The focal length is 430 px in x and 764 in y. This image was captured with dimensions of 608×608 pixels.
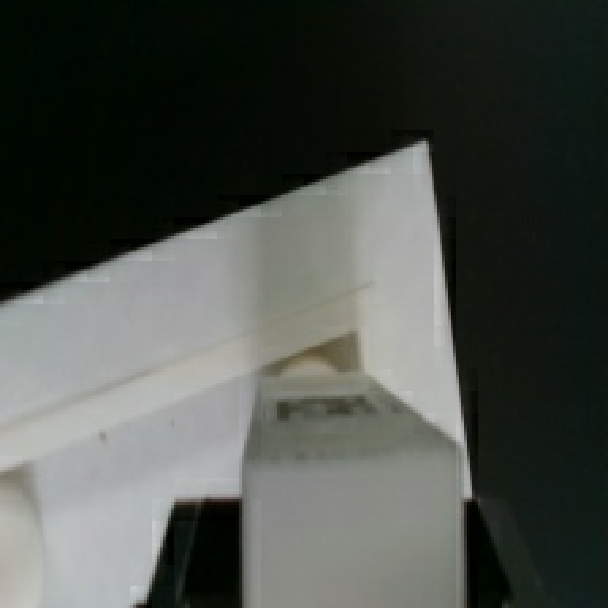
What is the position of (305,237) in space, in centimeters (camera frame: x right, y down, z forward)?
(-0.1, -1.0, 12.6)

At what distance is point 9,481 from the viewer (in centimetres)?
14.6

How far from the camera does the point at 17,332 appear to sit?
125mm

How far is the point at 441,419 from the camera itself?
0.419 feet

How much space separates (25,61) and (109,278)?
0.206ft

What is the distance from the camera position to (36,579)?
15.0 cm

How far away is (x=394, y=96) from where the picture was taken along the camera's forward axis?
15.2cm

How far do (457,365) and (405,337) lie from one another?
0.122 feet

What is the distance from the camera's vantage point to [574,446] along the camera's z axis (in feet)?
0.514

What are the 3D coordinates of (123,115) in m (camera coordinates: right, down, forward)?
(-0.064, -0.036, 0.149)

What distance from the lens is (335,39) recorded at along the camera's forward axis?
15.1cm

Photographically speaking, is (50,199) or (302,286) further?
(50,199)

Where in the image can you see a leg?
[348, 462]

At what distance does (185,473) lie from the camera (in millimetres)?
151

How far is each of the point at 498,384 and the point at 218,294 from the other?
101mm

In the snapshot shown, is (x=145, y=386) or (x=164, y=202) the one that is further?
(x=164, y=202)

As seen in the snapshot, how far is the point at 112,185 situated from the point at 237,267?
0.056m

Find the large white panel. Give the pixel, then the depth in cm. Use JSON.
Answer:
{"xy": [245, 313], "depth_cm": 12.6}
